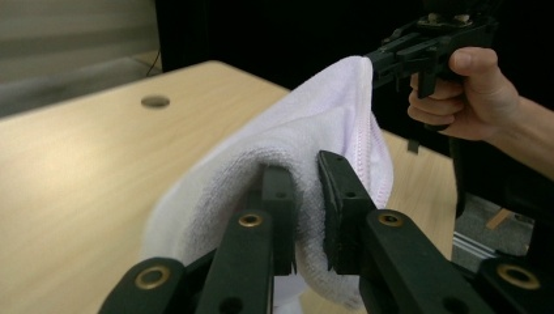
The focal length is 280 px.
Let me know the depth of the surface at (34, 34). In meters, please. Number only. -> 1.222
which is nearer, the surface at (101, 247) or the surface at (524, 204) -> surface at (101, 247)
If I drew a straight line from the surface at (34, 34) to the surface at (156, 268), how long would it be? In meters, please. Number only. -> 1.647
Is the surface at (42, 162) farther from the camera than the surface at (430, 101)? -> Yes.
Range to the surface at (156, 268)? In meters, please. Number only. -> 0.059
